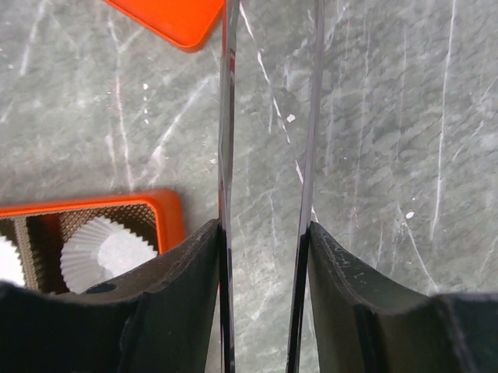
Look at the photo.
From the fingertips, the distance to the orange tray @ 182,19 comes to 222 mm.
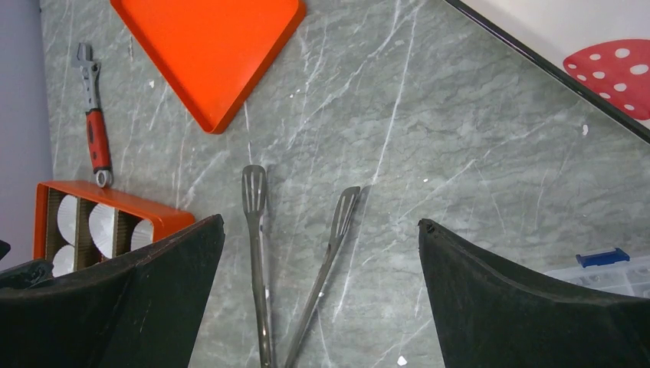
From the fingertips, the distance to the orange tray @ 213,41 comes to 385 mm.
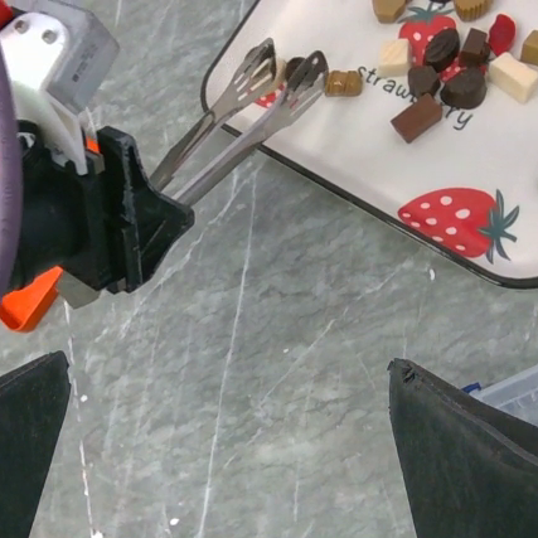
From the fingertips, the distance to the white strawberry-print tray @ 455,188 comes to 338 mm.
